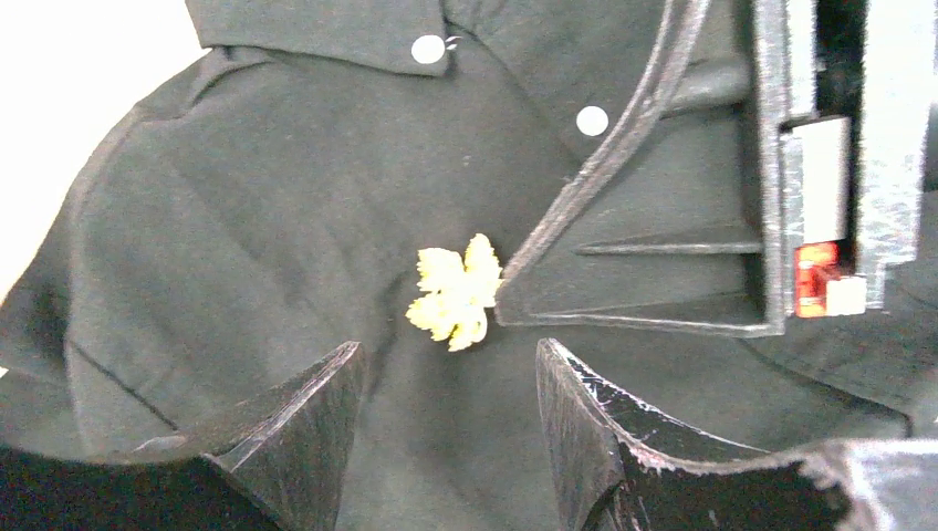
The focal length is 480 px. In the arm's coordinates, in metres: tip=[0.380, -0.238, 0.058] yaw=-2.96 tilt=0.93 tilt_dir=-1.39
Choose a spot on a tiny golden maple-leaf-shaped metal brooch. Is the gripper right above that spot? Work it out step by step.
Tiny golden maple-leaf-shaped metal brooch: at (460, 282)
Spot straight below the gripper: (454, 345)
Error right in the image ~ 0.002 m
Error up in the image ~ 0.023 m
Image right, in the arm's axes = (cos(yaw), sin(yaw)) = (cos(-2.96), sin(-2.96)) = (-0.984, -0.181)
Image up, in the arm's axes = (-sin(yaw), cos(yaw)) = (0.181, -0.984)
Move = error right * image right + error up * image up = 0.002 * (-0.984, -0.181) + 0.023 * (0.181, -0.984) = (0.002, -0.023) m
Goal = tip + move = (0.380, -0.238) + (0.002, -0.023) = (0.382, -0.261) m
Distance to move = sqrt(0.002**2 + (-0.023)**2) = 0.023 m
Lined up (within 0.02 m)? 0.023 >= 0.02, so no
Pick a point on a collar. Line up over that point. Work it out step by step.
Collar: at (567, 44)
Spot straight below the gripper: (454, 345)
Error right in the image ~ 0.044 m
Error up in the image ~ 0.116 m
Image right, in the arm's axes = (cos(yaw), sin(yaw)) = (cos(-2.96), sin(-2.96)) = (-0.984, -0.181)
Image up, in the arm's axes = (-sin(yaw), cos(yaw)) = (0.181, -0.984)
Move = error right * image right + error up * image up = 0.044 * (-0.984, -0.181) + 0.116 * (0.181, -0.984) = (-0.022, -0.122) m
Goal = tip + move = (0.380, -0.238) + (-0.022, -0.122) = (0.358, -0.360) m
Distance to move = sqrt((-0.022)**2 + (-0.122)**2) = 0.124 m
Lined up before moving (within 0.02 m)? 0.124 >= 0.02, so no
